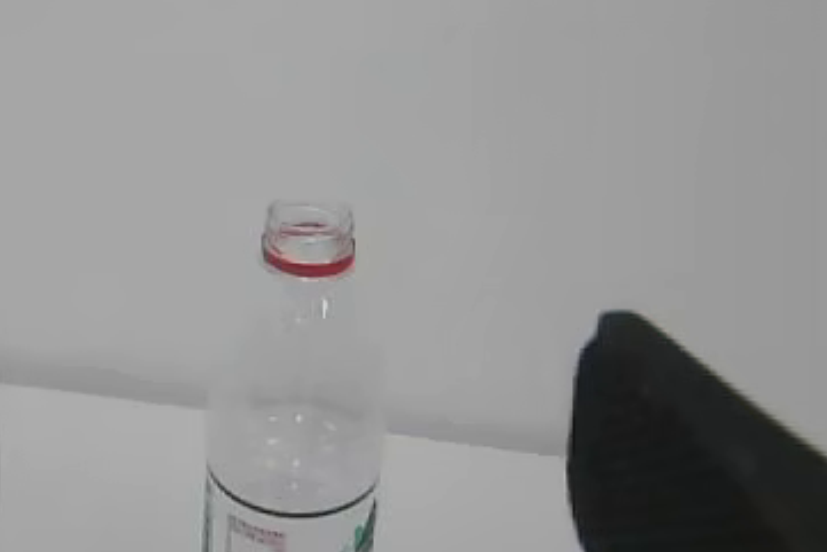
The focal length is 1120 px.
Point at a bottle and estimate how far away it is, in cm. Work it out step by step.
Pixel: (294, 420)
Endpoints: (208, 455), (379, 461)
Size in the image = sqrt((379 - 208)^2 + (461 - 455)^2) = 171 px
Physical size ≈ 5.9 cm
Distance from the camera = focal length * physical size / size in the image = 1120 * 5.9 / 171 = 38.6 cm
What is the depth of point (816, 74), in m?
0.54
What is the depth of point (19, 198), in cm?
63.2
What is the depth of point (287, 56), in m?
0.58
